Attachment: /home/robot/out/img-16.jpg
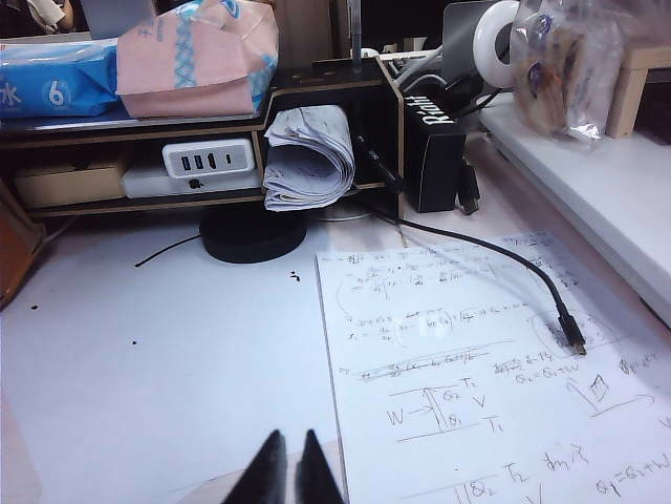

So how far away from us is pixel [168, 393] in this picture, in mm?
300 mm
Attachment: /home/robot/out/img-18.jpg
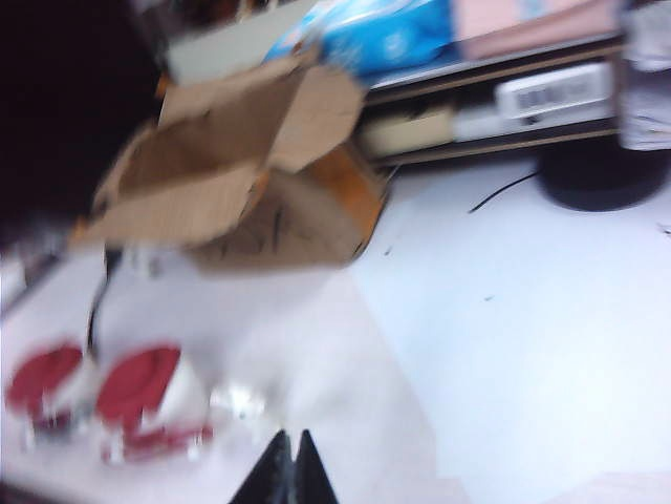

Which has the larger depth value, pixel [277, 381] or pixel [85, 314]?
pixel [85, 314]
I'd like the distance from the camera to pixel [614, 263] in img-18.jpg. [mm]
330 mm
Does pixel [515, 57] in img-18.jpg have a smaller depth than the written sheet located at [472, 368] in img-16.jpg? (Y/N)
N
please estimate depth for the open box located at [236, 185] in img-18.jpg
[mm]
345 mm
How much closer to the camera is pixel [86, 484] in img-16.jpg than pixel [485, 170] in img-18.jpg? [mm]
222 mm
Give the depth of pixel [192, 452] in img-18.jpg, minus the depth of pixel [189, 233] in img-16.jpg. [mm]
-133 mm
